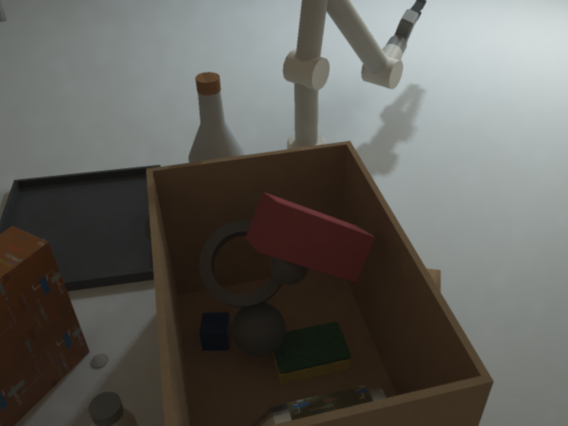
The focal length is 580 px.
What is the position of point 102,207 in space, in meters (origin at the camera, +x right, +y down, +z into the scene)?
(-0.310, -0.009, 1.005)

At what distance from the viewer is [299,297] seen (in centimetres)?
83.0

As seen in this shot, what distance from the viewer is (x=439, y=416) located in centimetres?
47.3

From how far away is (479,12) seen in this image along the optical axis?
67.72 inches

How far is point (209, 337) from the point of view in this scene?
29.28 inches

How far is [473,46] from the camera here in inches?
59.99

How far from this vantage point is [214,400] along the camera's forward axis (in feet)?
2.305

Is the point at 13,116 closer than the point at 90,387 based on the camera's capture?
No

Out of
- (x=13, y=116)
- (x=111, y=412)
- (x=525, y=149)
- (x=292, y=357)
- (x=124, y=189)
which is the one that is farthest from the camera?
(x=13, y=116)

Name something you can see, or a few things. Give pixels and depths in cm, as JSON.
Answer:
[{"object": "tray", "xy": [88, 224], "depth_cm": 97.0}, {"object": "block", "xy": [308, 238], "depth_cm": 59.4}, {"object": "cube", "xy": [215, 331], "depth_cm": 74.0}, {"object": "coin", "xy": [99, 360], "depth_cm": 75.6}]

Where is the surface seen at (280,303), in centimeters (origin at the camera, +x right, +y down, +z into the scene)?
(-0.5, 12.8, 82.2)

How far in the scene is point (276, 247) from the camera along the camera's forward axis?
0.585m

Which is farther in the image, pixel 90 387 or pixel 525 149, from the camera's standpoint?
pixel 525 149

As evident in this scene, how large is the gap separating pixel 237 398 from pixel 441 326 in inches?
11.53

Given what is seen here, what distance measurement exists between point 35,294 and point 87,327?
161mm

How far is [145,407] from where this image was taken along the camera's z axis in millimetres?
701

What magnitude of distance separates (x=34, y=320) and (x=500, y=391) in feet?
1.837

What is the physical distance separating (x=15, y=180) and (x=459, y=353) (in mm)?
855
